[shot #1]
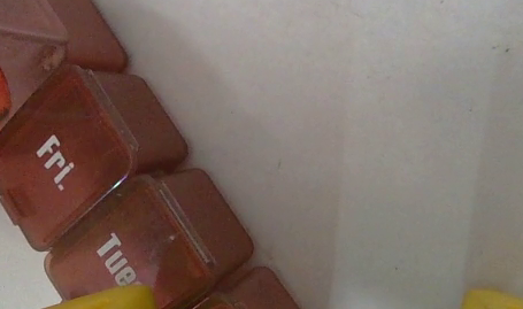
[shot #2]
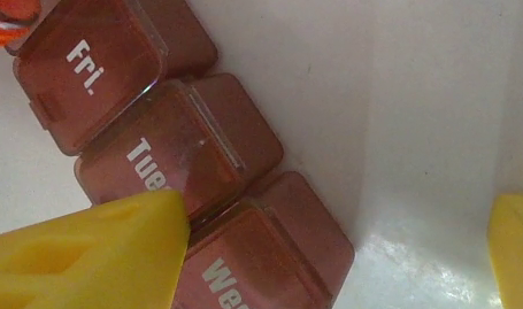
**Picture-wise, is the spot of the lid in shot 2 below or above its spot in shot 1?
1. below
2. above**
2. above

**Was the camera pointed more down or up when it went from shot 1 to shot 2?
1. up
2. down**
2. down

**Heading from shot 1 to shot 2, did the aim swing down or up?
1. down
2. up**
1. down

